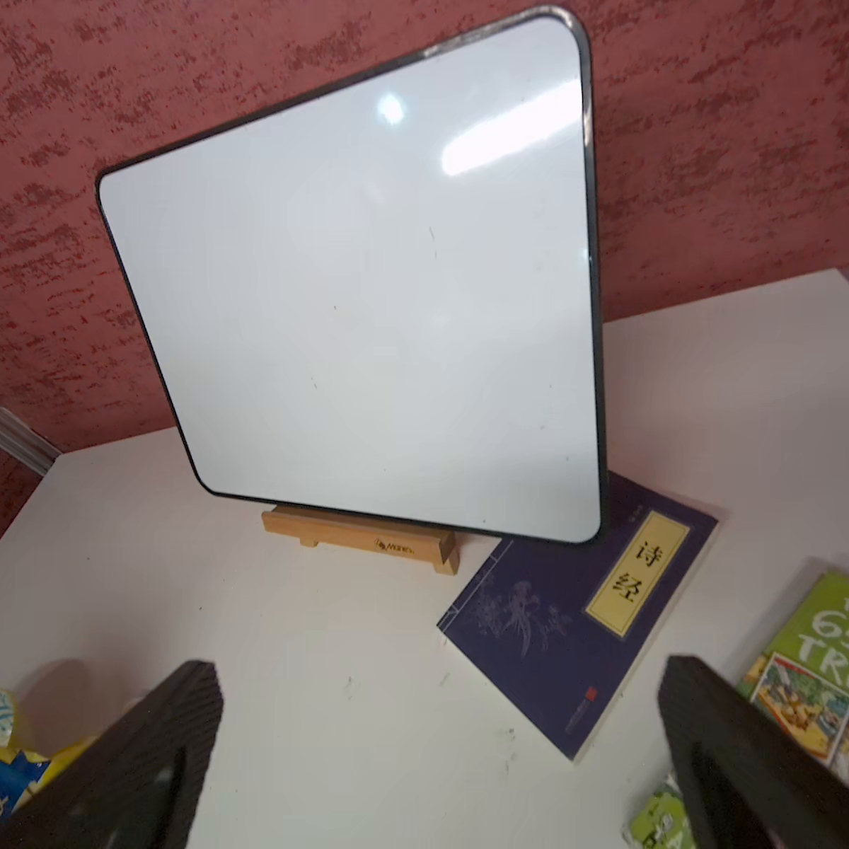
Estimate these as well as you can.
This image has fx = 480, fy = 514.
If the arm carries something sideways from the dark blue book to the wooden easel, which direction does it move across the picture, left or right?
left
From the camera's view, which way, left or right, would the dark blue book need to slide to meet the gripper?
left
